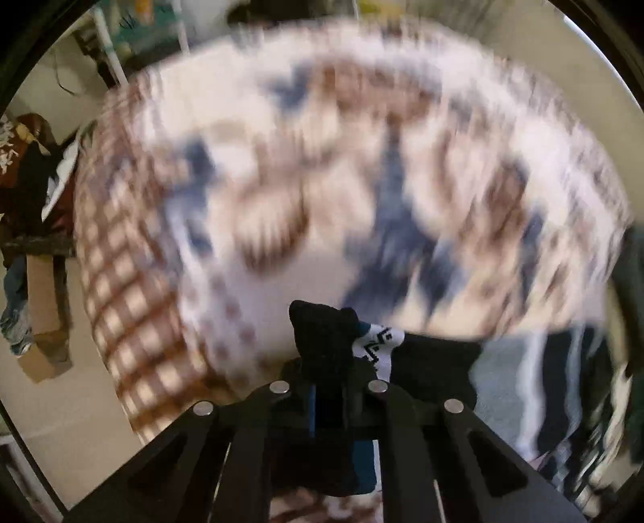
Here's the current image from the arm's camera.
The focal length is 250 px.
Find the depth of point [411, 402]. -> 7.0 centimeters
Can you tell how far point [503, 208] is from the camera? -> 19.9 centimeters
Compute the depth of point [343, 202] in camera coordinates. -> 17.0 centimeters
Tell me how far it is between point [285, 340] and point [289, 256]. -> 5.3 centimeters
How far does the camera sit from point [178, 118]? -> 17.4 centimeters
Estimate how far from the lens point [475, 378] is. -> 14.7 centimeters
